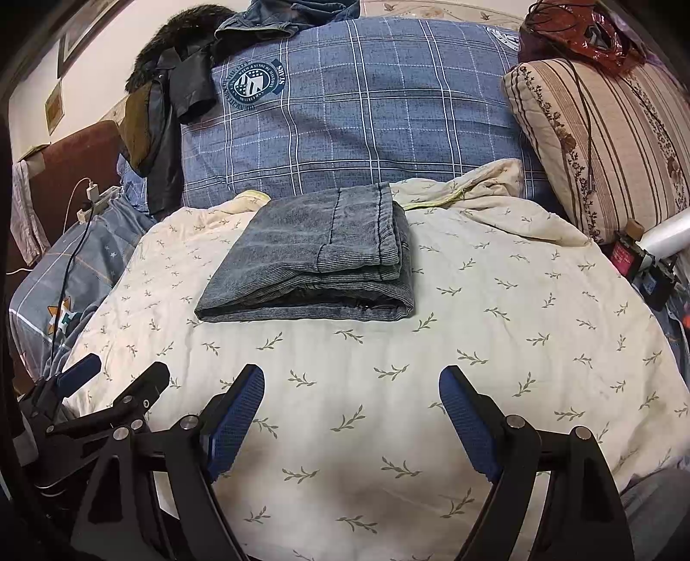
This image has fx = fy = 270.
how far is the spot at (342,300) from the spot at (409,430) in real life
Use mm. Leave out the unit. 133
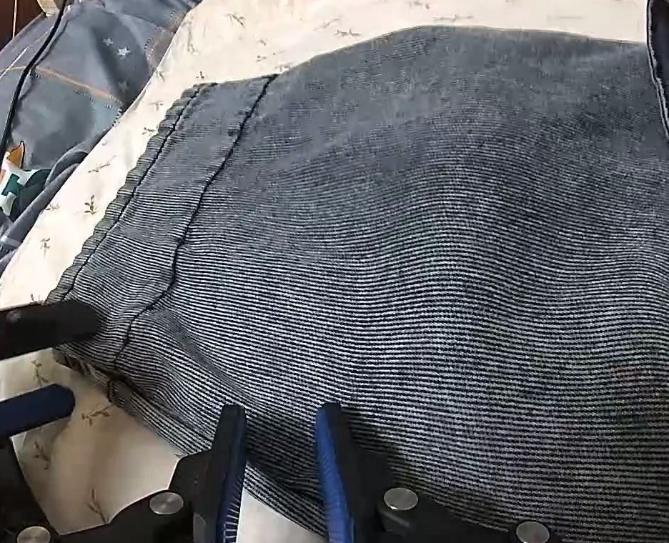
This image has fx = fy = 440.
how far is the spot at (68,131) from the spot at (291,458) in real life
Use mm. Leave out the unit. 430
